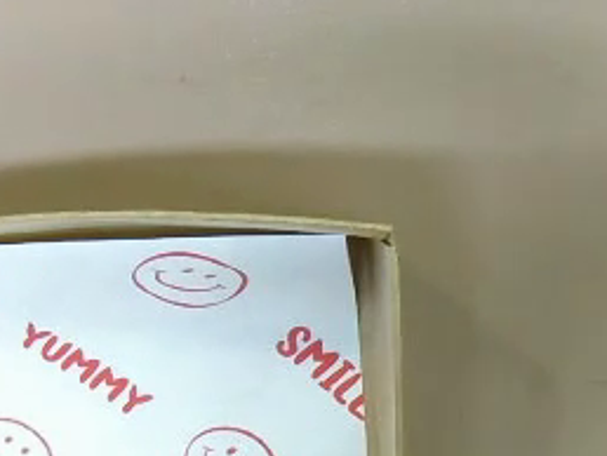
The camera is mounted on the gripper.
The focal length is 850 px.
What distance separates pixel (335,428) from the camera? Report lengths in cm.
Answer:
13.6 centimetres
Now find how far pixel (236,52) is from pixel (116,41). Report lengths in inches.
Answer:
0.8 inches
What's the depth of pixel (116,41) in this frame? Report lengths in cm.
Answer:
13.6 centimetres
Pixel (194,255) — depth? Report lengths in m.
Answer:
0.129 metres
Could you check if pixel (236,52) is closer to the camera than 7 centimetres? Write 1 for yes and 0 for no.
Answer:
0
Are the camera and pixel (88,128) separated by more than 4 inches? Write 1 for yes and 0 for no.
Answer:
1
